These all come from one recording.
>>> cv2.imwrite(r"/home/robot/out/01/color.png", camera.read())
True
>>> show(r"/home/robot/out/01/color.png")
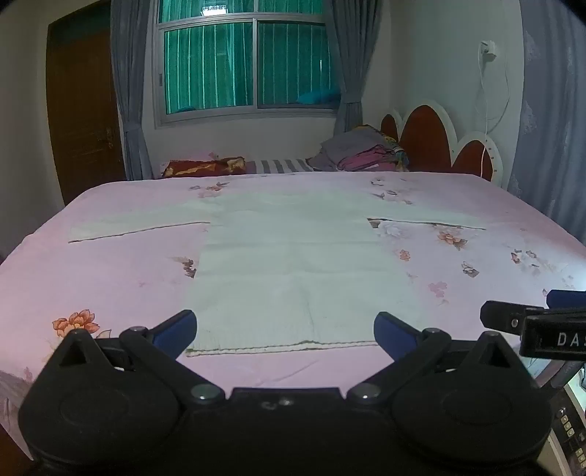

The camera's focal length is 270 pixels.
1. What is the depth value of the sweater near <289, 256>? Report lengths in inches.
19.6 inches
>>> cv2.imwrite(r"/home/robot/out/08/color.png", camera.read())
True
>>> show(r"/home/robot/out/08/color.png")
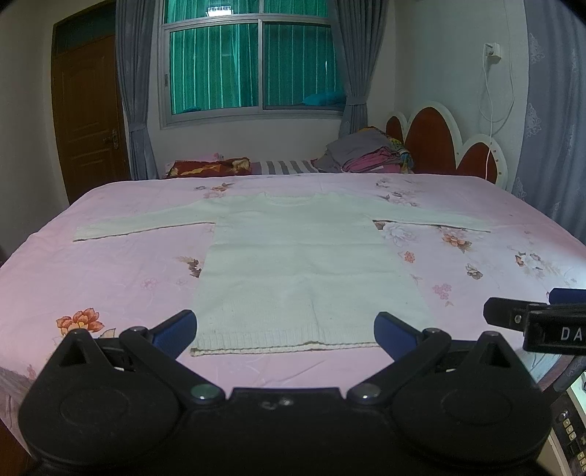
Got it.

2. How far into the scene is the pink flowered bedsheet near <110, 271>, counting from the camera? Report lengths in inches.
17.4 inches
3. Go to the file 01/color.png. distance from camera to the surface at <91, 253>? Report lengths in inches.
19.1 inches
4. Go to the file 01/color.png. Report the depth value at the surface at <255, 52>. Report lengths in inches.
71.4 inches
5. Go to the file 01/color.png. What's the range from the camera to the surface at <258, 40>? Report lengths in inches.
69.9 inches
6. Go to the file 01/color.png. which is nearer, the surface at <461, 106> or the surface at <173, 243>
the surface at <173, 243>
